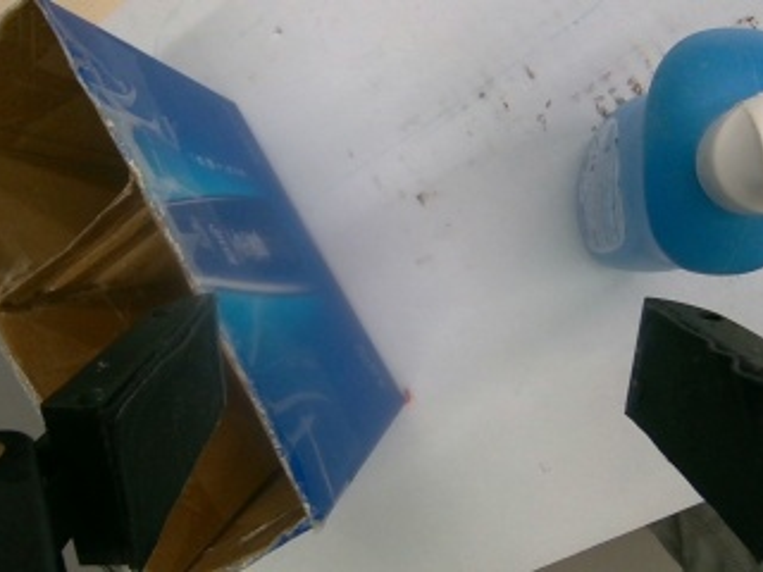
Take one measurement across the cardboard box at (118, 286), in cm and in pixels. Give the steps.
Actual size ≈ 18.2 cm
Edge pixels: (4, 352), (283, 192)
Size in pixels = √((283 - 4)² + (352 - 192)²) = 322 px
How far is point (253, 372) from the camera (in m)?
0.206
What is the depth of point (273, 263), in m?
0.279
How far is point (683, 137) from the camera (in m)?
0.160
